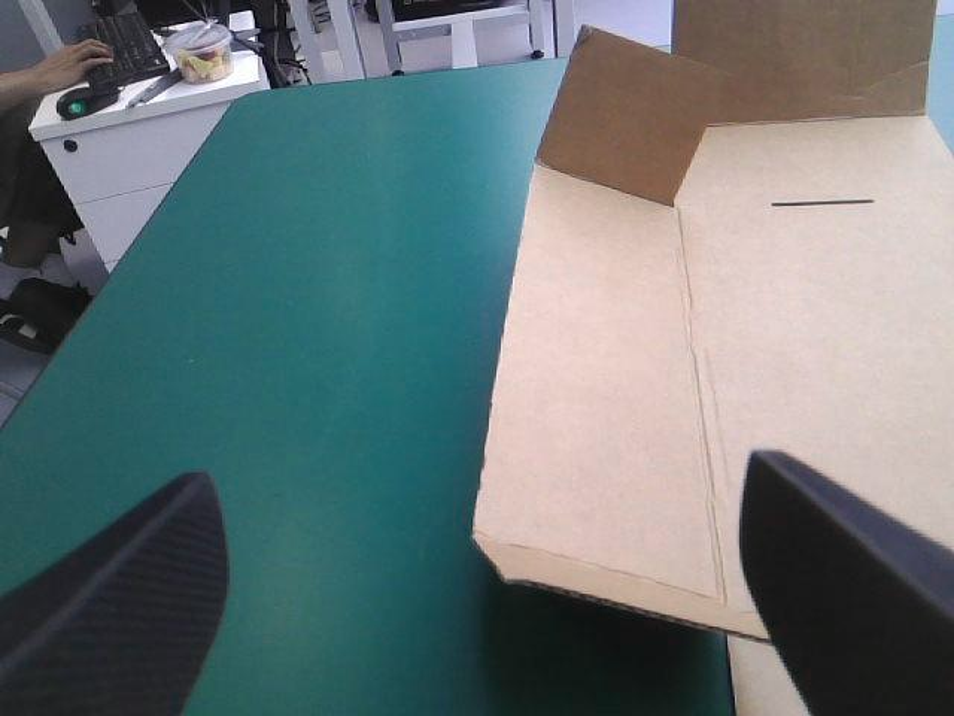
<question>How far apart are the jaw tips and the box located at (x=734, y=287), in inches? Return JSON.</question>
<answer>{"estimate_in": 13.5}</answer>
